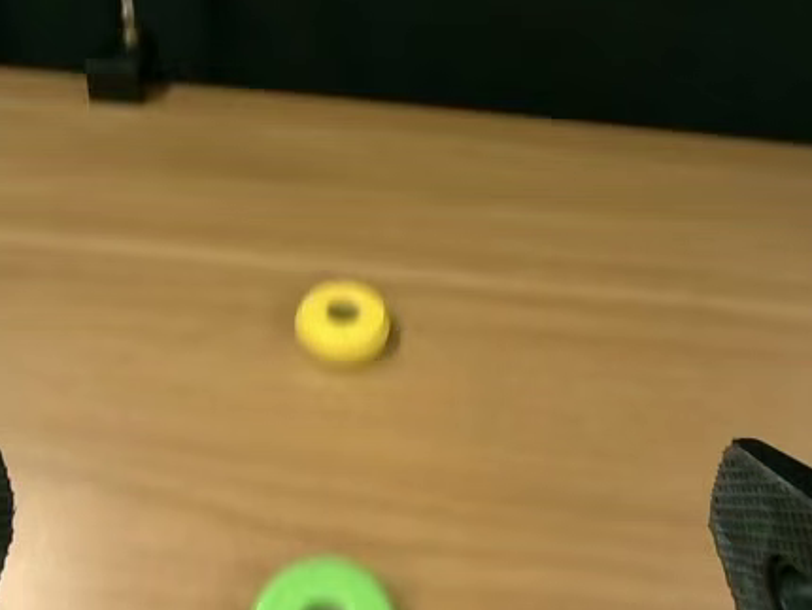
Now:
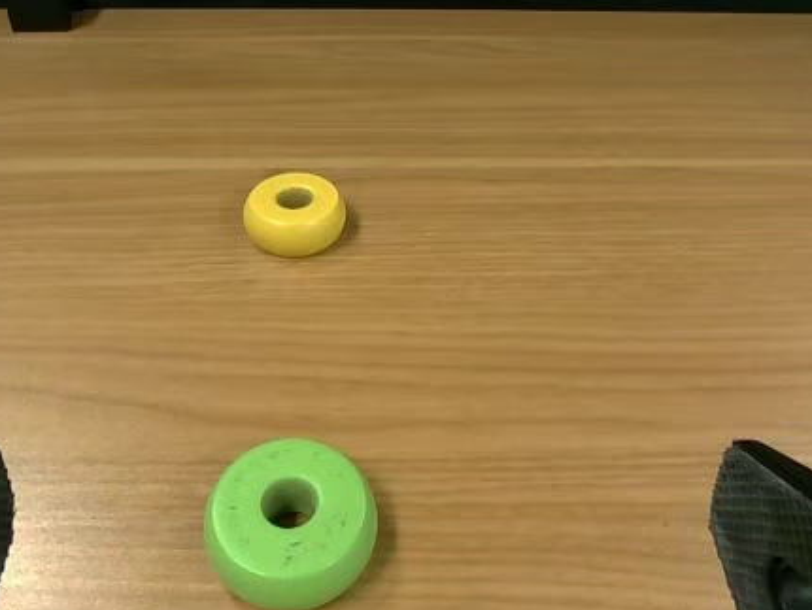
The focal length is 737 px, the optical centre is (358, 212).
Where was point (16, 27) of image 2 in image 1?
[92, 94]
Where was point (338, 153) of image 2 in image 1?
[385, 261]
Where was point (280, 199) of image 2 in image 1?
[329, 308]
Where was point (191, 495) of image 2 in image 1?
[232, 601]
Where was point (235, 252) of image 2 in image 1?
[284, 355]
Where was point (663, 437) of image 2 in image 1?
[672, 590]
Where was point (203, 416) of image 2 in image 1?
[246, 521]
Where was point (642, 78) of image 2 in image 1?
[680, 207]
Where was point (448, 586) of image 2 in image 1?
out of view
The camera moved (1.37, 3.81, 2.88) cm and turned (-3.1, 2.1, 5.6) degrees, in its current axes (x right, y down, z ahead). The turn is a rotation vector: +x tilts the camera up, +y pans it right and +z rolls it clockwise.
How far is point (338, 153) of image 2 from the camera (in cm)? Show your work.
Same point in image 1: (385, 261)
Lens distortion: small
Corrected for the turn = (385, 261) rotated by (3.1, -2.1, -5.6) degrees = (361, 220)
Parallax in y = 220 − 153 = 67 px
Pixels from centre = 220 − 212 = 8 px
Depth = (focal length × move down − pixels from centre × move ahead) / parallax = (737 × 3.81 − 8 × 2.88) / 67 = (2807.97 − 23.04) / 67 = 2784.93 / 67 = 41.6 cm
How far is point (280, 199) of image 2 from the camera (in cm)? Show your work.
Same point in image 1: (329, 308)
Lens distortion: small
Corrected for the turn = (329, 308) rotated by (3.1, -2.1, -5.6) degrees = (310, 272)
Parallax in y = 272 − 199 = 73 px
Pixels from centre = 272 − 212 = 60 px
Depth = (focal length × move down − pixels from centre × move ahead) / parallax = (737 × 3.81 − 60 × 2.88) / 73 = (2807.97 − 172.8) / 73 = 2635.17 / 73 = 36.1 cm
